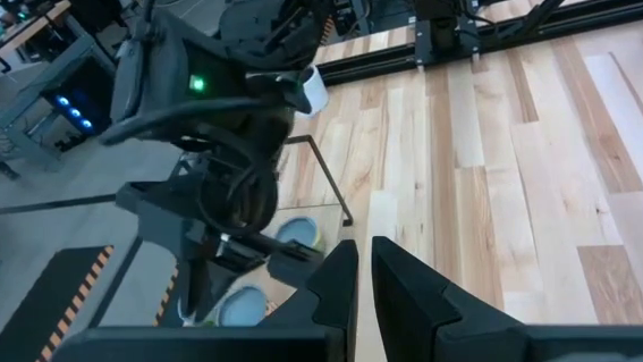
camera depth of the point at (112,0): 398.1 centimeters.
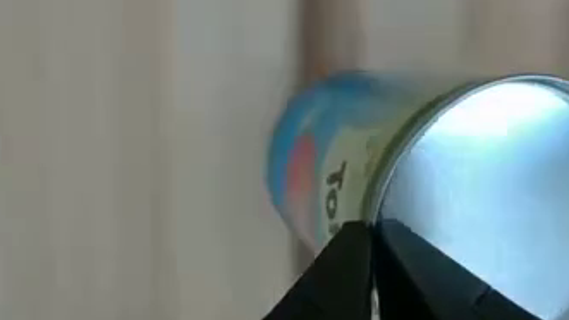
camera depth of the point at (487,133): 12.8 centimeters.
